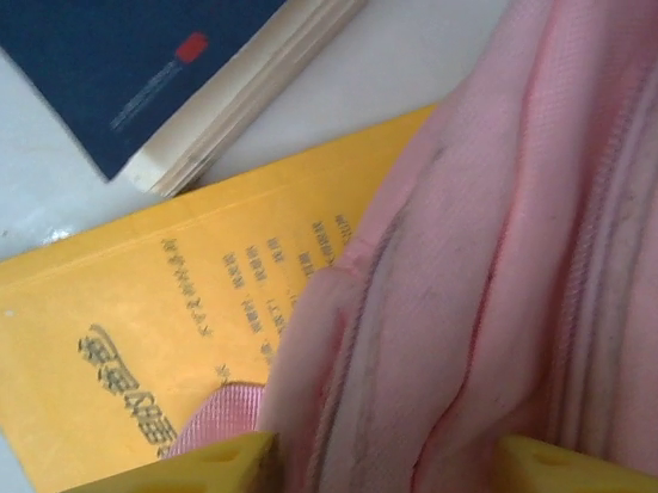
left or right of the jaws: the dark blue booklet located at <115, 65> left
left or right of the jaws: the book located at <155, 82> left
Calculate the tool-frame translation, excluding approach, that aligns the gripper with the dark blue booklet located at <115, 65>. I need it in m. left: 0.070m, then up: 0.069m
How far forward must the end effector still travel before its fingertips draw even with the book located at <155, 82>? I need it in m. 0.059m
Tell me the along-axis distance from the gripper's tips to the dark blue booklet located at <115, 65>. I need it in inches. 2.5in
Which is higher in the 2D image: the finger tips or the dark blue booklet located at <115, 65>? the dark blue booklet located at <115, 65>
